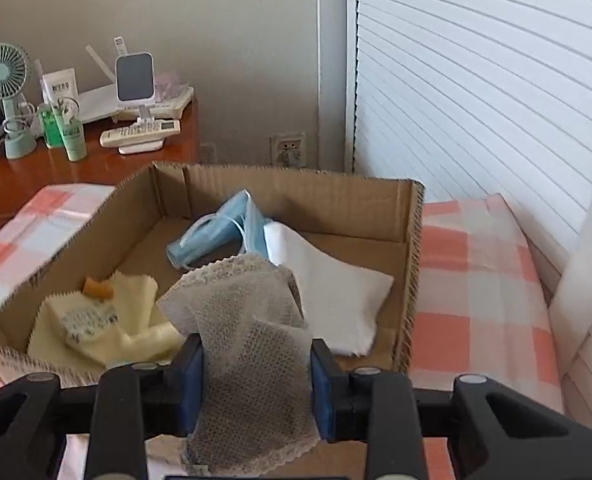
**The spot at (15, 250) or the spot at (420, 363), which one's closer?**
the spot at (420, 363)

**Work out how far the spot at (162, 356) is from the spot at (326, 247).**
179 mm

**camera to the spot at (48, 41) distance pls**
839 mm

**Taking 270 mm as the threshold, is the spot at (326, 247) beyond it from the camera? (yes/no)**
yes

